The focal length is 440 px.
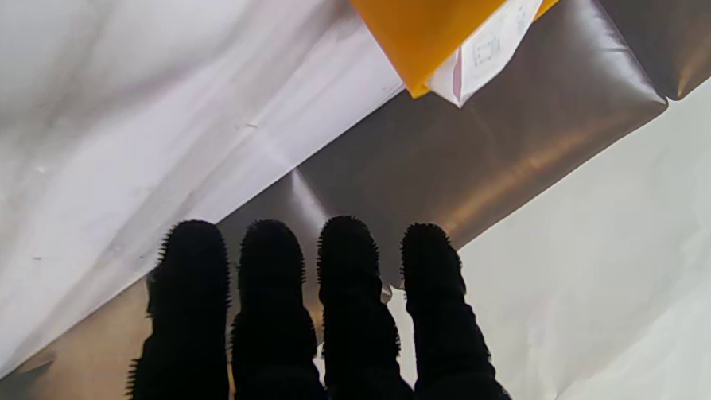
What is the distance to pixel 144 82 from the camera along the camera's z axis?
0.182 metres

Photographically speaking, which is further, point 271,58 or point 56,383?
point 56,383

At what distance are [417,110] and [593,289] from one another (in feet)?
0.906

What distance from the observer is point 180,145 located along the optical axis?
0.842 ft

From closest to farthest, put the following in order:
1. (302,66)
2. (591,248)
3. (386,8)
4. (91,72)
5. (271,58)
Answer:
1. (91,72)
2. (386,8)
3. (271,58)
4. (302,66)
5. (591,248)

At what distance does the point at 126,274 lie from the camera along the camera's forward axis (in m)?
0.434

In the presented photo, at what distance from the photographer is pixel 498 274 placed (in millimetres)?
465

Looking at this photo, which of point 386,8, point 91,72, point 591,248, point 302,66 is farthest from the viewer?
point 591,248

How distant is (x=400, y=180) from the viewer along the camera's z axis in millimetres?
481

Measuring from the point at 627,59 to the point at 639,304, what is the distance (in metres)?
0.278

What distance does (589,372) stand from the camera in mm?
447

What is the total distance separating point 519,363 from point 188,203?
1.206ft

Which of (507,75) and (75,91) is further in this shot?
(507,75)

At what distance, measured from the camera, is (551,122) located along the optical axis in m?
0.484

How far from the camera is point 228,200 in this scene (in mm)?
433

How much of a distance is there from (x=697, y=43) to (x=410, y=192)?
0.377 m

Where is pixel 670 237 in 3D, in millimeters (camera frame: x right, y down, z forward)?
(347, 41, 463)

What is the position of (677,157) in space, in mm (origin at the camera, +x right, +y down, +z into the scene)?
(363, -47, 476)

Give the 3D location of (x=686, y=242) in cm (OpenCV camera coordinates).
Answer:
(36.6, 4.7, 46.2)

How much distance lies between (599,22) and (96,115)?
527mm

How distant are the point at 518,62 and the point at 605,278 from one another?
259 millimetres

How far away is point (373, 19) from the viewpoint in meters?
0.205
